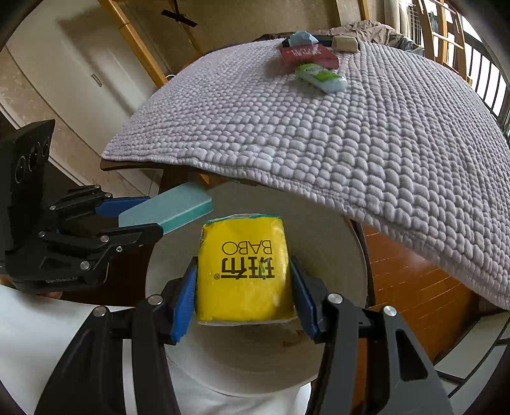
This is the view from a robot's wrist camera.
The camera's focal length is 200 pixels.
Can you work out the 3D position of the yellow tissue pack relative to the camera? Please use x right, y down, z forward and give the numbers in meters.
(-0.002, 0.034, 0.104)

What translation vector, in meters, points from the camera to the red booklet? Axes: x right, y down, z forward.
(0.101, -0.229, 0.197)

